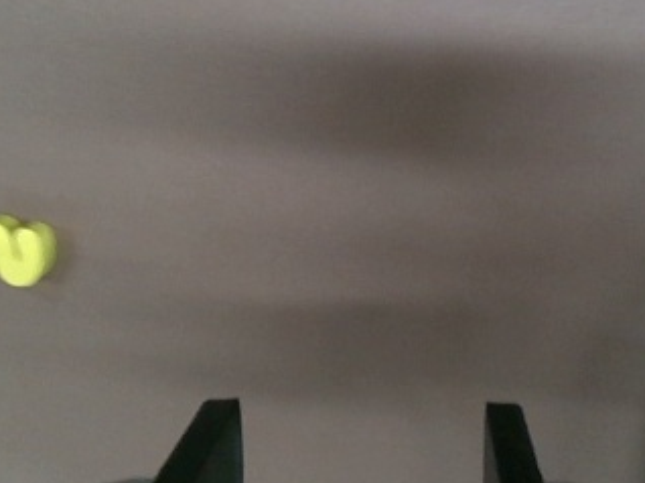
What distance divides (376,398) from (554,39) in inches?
4.93

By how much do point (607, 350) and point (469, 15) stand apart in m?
0.109

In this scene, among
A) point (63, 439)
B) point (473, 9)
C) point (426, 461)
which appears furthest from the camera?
point (63, 439)

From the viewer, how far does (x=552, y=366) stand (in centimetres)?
24.0

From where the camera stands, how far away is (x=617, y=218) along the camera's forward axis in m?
0.222

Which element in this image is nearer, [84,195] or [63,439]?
[84,195]

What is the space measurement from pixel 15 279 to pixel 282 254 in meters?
0.085

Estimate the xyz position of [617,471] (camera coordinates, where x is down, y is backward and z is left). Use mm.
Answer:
(73, -247, -94)

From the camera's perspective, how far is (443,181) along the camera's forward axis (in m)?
0.230

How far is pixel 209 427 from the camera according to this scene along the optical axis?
0.151 meters

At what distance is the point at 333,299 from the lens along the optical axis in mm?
249

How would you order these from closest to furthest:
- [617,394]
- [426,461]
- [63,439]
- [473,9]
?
1. [473,9]
2. [617,394]
3. [426,461]
4. [63,439]

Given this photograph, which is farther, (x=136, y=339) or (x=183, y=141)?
(x=136, y=339)

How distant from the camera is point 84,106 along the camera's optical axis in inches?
9.70

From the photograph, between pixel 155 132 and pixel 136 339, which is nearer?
pixel 155 132

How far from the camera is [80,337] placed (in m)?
0.273

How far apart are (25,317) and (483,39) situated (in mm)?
174

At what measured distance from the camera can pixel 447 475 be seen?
0.260 meters

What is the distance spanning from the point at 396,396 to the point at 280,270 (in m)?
0.055

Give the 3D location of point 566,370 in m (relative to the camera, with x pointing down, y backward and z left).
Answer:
(0.040, -0.240, -0.076)

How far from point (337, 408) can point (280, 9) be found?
0.127m

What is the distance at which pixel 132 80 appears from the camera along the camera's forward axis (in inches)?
9.46

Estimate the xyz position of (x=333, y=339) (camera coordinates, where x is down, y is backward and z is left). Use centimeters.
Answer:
(3.1, -25.4, -0.4)
